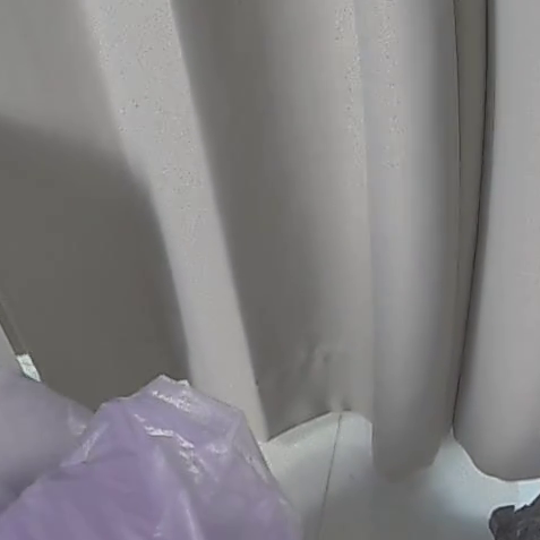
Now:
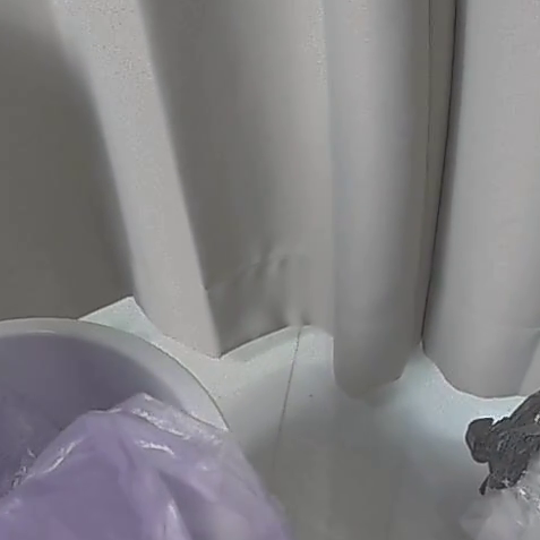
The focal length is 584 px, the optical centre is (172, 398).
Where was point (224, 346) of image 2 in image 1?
[272, 432]
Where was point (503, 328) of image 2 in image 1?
[526, 417]
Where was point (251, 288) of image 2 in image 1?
[297, 380]
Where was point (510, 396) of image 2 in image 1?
[532, 480]
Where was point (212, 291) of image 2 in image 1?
[262, 384]
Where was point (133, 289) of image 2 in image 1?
[189, 379]
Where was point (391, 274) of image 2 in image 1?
[423, 377]
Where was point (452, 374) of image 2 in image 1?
[479, 457]
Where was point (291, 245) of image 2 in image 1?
[334, 341]
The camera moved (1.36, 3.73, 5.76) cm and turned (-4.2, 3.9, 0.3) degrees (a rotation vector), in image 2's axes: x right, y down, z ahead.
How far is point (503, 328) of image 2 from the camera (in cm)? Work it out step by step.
In image 1: (526, 417)
Lens distortion: too large to triangulate
Estimated depth ~ 40.0 cm
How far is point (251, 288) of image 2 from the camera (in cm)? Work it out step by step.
In image 1: (297, 380)
Lens distortion: small
Without the rotation = (297, 380) rotated by (4.2, -3.9, -0.3) degrees = (256, 337)
Parallax in y = 337 - 288 = 49 px
Pixels from centre = 337 - 398 = -61 px
Depth = (focal length * move down - pixels from centre * move ahead) / parallax = (584 * 3.73 - (-61) * 5.76) / 49 = (2178.32 - (-351.36)) / 49 = 2529.68 / 49 = 51.6 cm
